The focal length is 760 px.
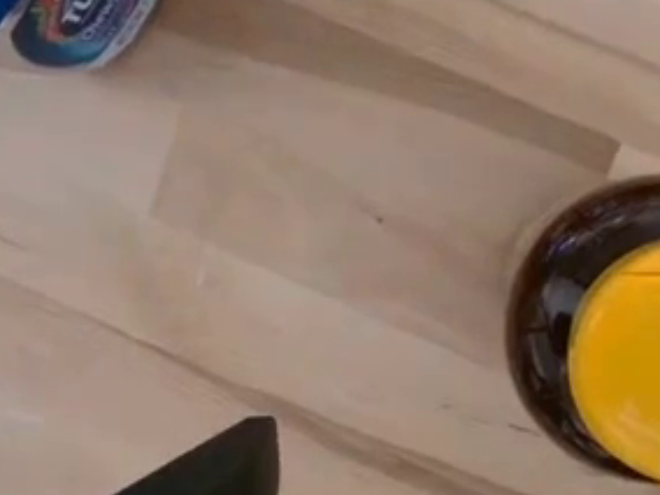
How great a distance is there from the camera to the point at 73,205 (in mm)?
308

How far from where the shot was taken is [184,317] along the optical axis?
0.300m

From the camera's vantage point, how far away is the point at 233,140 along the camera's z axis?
0.956ft

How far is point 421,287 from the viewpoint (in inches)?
10.95

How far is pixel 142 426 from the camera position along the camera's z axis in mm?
307

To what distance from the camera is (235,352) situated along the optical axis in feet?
0.971

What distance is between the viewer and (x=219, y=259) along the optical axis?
0.295 meters

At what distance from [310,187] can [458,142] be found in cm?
5.7

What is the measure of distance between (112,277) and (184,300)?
0.100ft

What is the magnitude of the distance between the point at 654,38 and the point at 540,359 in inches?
5.77

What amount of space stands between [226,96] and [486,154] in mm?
99

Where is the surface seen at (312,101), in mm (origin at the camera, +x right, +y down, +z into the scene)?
(-5, -53, 284)

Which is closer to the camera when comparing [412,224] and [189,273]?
[412,224]

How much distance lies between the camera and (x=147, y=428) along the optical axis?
30.7 centimetres

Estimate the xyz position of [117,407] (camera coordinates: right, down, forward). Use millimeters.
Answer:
(-85, 65, 309)

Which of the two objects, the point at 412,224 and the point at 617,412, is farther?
the point at 412,224

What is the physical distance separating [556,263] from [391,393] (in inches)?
5.17

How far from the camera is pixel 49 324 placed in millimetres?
313

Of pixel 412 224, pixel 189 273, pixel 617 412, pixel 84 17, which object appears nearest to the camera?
pixel 617 412

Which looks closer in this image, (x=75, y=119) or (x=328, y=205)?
(x=328, y=205)

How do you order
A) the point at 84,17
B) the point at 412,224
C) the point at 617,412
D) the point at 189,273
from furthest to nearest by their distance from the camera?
1. the point at 189,273
2. the point at 412,224
3. the point at 84,17
4. the point at 617,412

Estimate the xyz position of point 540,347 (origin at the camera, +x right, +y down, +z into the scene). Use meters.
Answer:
(0.048, 0.023, 0.166)
